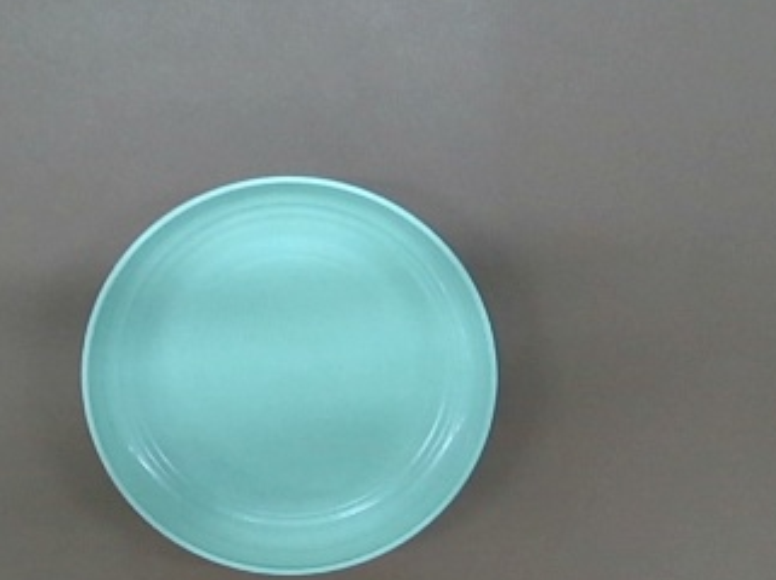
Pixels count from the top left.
[request] Give your best guess for how wide the green plate is. [cm] Reply in plain English.
[reply] Roughly 19.8 centimeters.
[request] What's the camera depth reading for the green plate (cm)? Reply in plain English.
[reply] Approximately 46.5 centimeters.
